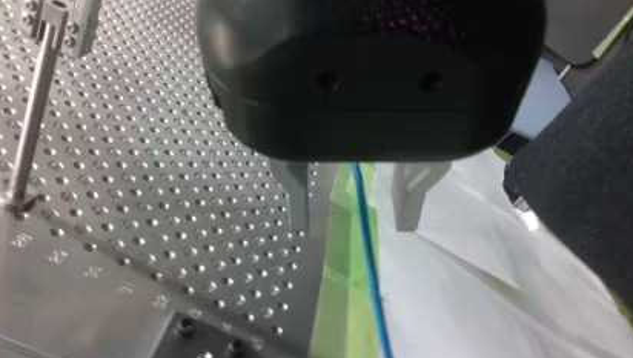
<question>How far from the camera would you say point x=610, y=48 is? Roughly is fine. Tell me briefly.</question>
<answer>It's roughly 1105 millimeters from the lens.</answer>
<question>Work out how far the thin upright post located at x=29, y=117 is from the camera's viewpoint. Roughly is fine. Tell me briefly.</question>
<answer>The thin upright post located at x=29, y=117 sits about 236 millimeters away.</answer>
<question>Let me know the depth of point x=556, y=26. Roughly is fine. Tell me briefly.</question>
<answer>It's about 1243 millimeters away.</answer>
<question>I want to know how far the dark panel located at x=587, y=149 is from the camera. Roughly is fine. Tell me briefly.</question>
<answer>Maybe 702 millimeters.</answer>
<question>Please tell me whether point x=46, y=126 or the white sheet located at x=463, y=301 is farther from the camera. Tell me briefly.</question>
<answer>That would be the white sheet located at x=463, y=301.</answer>
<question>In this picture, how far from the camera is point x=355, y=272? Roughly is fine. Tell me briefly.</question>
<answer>The depth is 370 millimeters.</answer>
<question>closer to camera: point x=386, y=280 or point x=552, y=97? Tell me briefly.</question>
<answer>It's point x=386, y=280.</answer>
